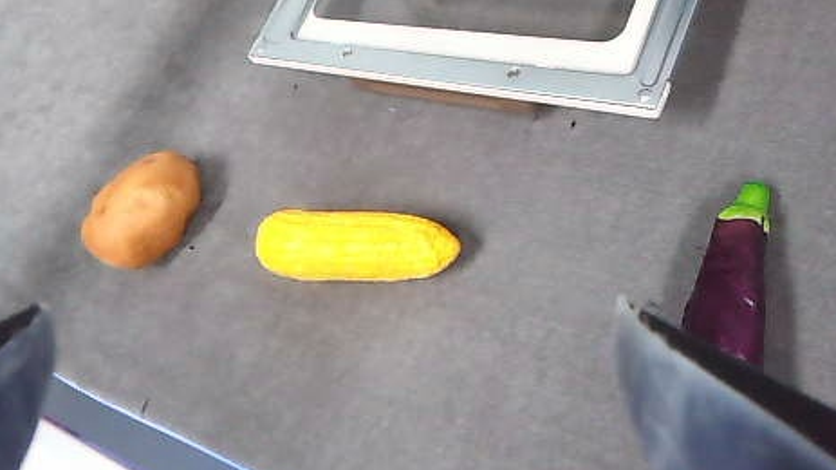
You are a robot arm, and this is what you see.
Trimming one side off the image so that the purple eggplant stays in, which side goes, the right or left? left
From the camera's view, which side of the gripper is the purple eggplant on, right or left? right
